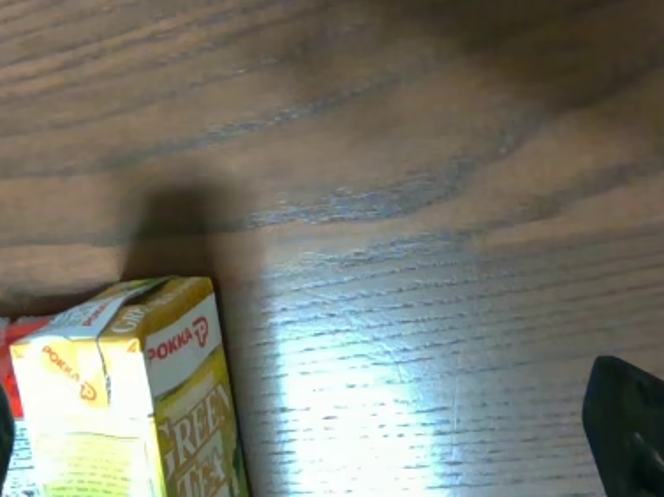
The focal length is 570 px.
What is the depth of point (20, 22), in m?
0.20
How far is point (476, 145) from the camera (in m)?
0.16
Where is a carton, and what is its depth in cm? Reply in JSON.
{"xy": [122, 378], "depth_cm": 14.1}
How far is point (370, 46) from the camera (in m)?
0.17
